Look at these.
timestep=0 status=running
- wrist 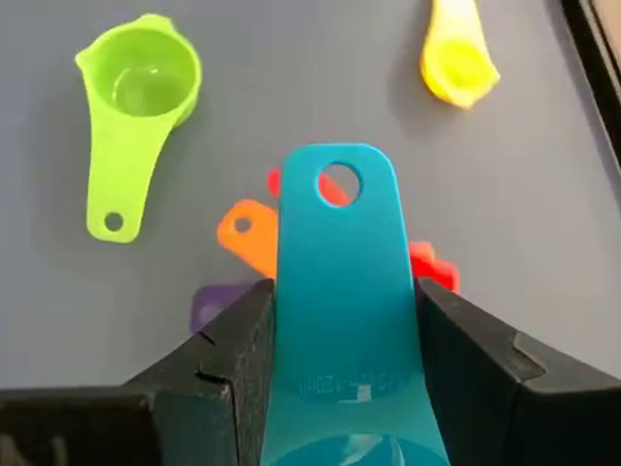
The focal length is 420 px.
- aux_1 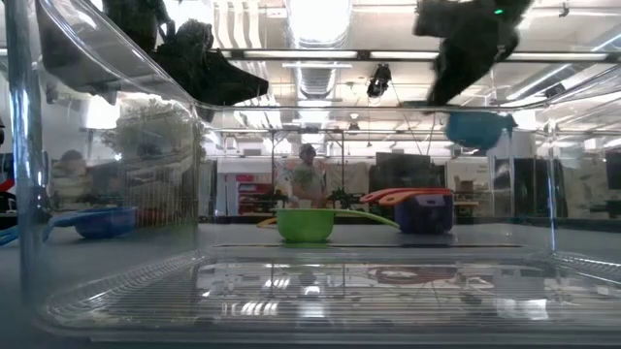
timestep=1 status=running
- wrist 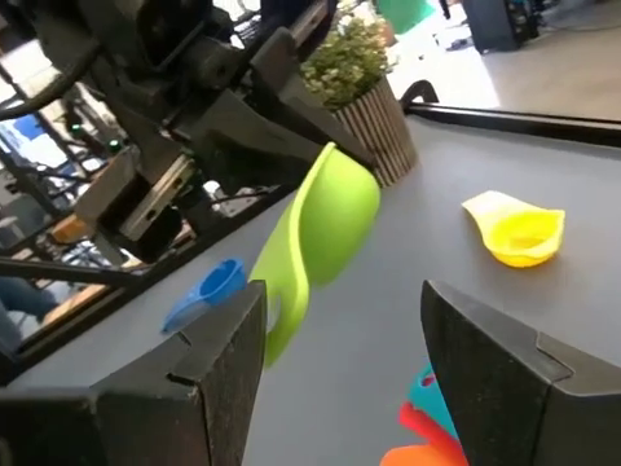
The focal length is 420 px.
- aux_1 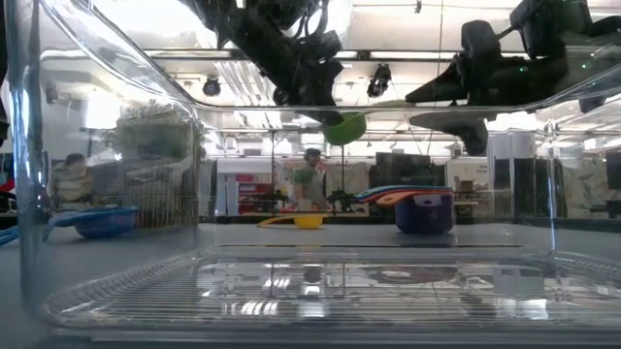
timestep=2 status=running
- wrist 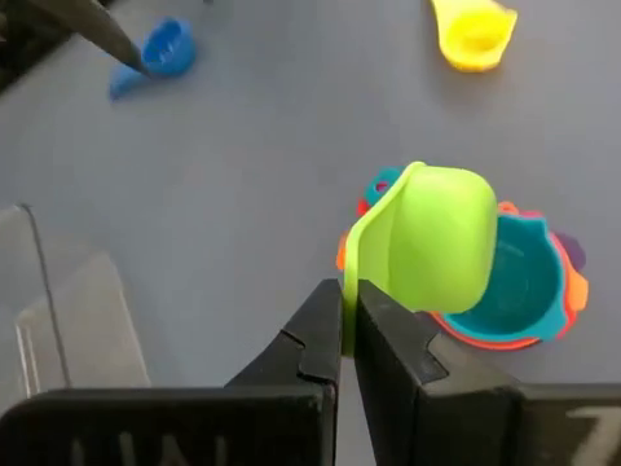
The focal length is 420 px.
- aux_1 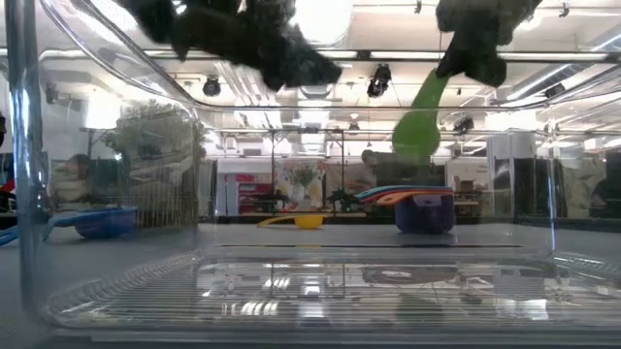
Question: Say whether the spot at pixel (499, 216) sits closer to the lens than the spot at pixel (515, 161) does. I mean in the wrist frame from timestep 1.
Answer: yes

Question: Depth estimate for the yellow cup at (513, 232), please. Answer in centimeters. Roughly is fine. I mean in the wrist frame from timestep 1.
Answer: 33 centimetres

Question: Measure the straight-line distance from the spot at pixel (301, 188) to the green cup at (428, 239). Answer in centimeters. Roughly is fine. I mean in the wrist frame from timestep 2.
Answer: 24 centimetres

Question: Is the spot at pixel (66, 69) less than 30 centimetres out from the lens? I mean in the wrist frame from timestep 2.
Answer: no

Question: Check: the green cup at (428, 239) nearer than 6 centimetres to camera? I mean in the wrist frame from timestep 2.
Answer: no

